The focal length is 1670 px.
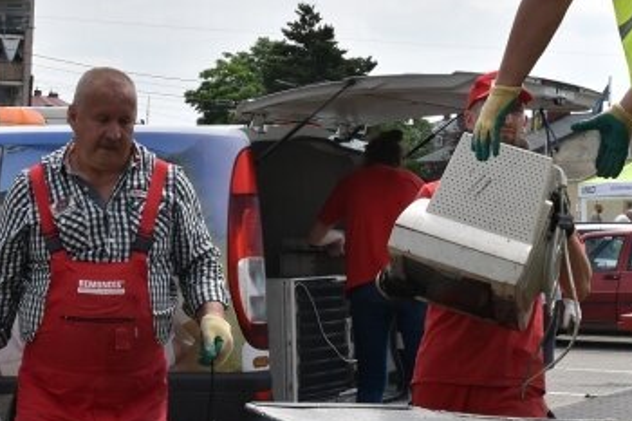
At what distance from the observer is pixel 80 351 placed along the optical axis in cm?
477

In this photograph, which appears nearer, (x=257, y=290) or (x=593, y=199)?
(x=257, y=290)

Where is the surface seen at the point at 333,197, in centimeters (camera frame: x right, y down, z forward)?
(10, -7, 937)

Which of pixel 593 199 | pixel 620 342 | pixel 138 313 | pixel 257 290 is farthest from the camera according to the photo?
pixel 593 199

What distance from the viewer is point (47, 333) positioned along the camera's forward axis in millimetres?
4820

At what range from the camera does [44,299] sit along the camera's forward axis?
4.87m

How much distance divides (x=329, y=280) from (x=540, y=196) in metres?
5.43

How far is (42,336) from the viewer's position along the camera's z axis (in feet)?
15.9

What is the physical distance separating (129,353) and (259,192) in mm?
4470

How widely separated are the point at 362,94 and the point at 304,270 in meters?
1.18

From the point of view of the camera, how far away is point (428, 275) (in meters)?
4.04

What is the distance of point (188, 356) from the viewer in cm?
806

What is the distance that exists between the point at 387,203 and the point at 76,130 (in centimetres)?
427

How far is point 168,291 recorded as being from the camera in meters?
5.04

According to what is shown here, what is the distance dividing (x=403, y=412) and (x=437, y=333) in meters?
1.35

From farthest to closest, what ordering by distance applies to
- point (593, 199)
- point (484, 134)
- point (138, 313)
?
1. point (593, 199)
2. point (138, 313)
3. point (484, 134)

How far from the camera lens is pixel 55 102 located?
58.7 meters

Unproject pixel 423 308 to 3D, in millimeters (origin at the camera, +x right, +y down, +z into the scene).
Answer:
(568, 514, 8891)

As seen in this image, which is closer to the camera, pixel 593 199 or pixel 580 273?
pixel 580 273

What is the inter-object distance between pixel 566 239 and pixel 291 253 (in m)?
5.07

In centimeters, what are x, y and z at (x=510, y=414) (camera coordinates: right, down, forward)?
(56, 59, 492)

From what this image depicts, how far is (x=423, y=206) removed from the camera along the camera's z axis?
160 inches

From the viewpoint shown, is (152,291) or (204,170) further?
(204,170)
